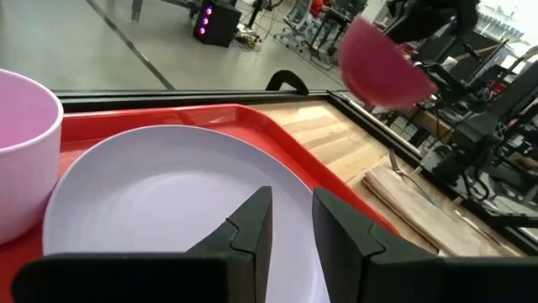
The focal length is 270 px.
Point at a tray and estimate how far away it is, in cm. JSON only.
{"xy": [236, 120], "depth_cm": 46.5}
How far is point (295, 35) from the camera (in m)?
5.320
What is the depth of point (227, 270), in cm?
3.9
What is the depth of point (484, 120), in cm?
59.8
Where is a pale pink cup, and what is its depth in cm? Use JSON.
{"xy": [30, 105], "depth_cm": 18.3}
